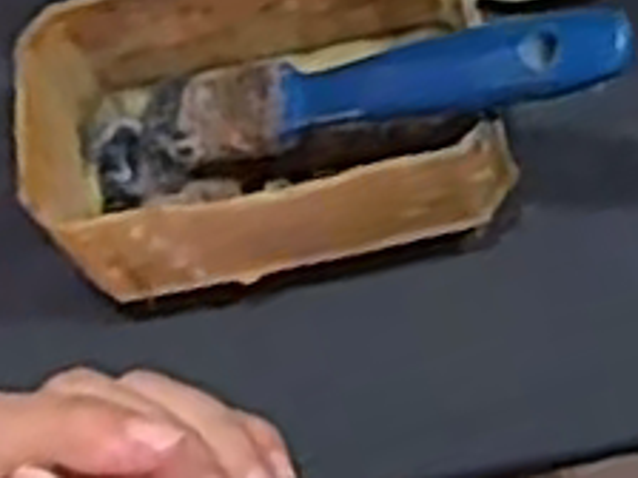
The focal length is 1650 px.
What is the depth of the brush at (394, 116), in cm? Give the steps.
Opposite edges: (88, 158), (634, 54)
Physical span parallel to the image plane ≈ 15.2 cm
Span in the image = √((634 − 88)² + (158 − 54)²) = 556 px
Depth = focal length × physical span / span in the image = 1650 × 15.2 / 556 = 45.1 cm
